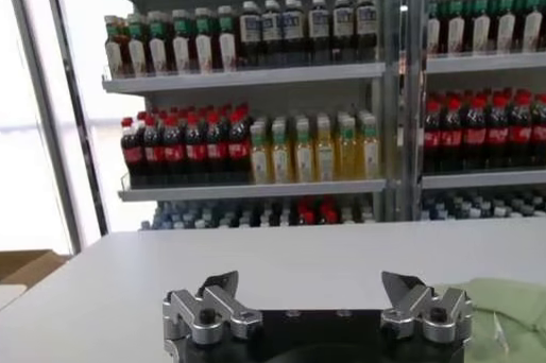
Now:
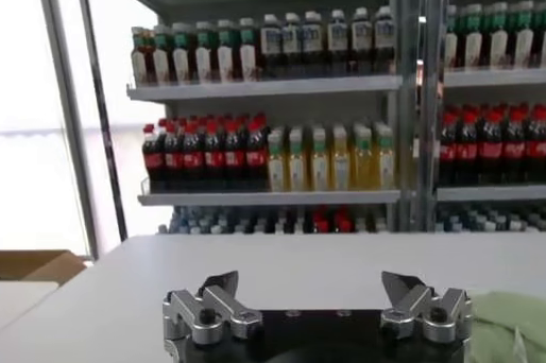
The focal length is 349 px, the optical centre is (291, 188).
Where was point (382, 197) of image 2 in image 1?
[368, 187]
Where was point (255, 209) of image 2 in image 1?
[240, 202]
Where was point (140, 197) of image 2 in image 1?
[121, 193]
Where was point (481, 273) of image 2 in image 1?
[466, 260]
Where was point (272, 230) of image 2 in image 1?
[257, 223]
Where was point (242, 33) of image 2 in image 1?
[221, 21]
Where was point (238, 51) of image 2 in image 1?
[217, 40]
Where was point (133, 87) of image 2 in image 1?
[109, 79]
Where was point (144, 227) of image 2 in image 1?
[126, 224]
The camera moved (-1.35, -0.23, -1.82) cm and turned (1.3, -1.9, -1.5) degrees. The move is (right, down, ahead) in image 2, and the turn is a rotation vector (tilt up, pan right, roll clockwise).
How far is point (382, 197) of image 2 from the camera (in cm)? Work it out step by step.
Match in image 1: (368, 187)
Lens distortion: small
Without the rotation = (368, 187) rotated by (-1.3, 1.9, 1.5) degrees = (380, 197)
Disparity in x = 380 - 382 = -2 px, too small to triangulate
Estimated depth: about 113.0 cm
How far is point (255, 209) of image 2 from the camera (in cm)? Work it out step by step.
Match in image 1: (240, 202)
Lens distortion: small
Without the rotation = (240, 202) rotated by (-1.3, 1.9, 1.5) degrees = (251, 209)
Disparity in x = 251 - 255 = -4 px, too small to triangulate
Estimated depth: about 143.5 cm
